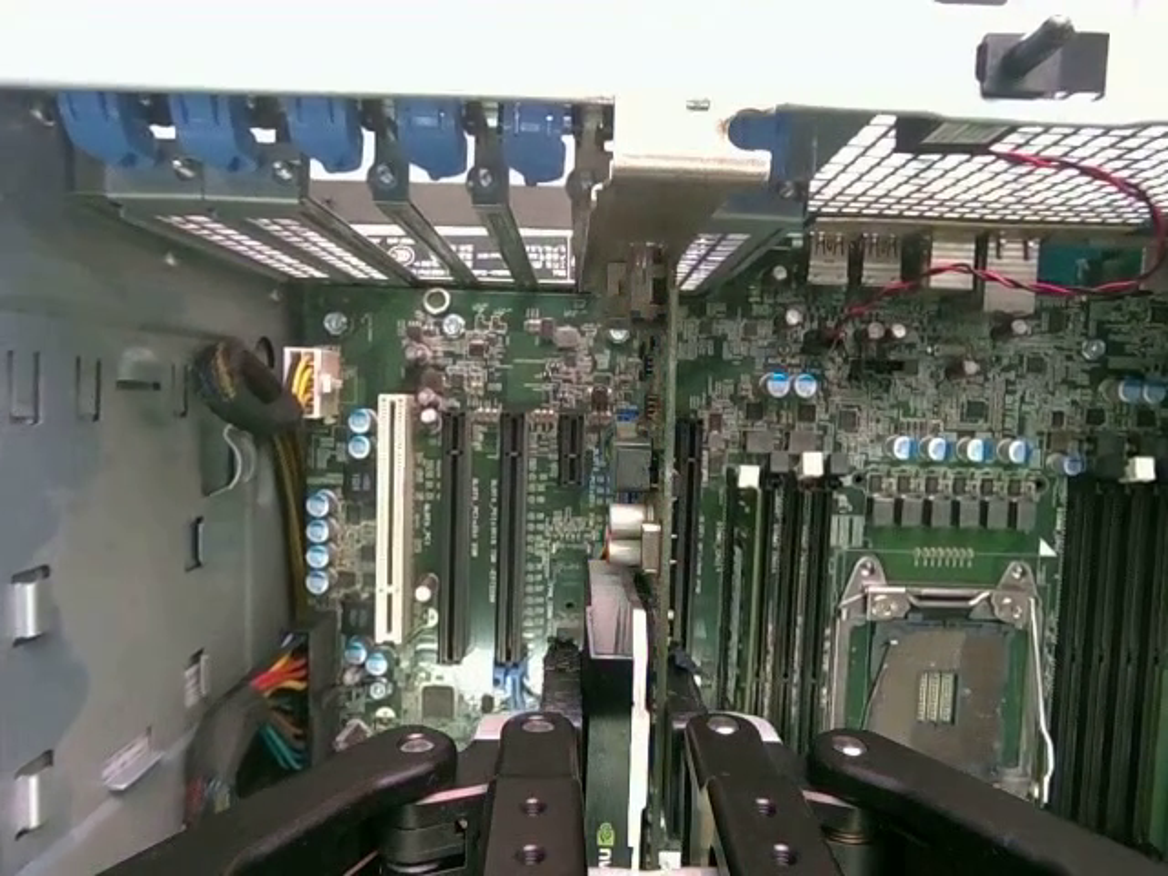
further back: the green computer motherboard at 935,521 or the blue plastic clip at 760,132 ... The green computer motherboard.
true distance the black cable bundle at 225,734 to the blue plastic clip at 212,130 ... 15.8 centimeters.
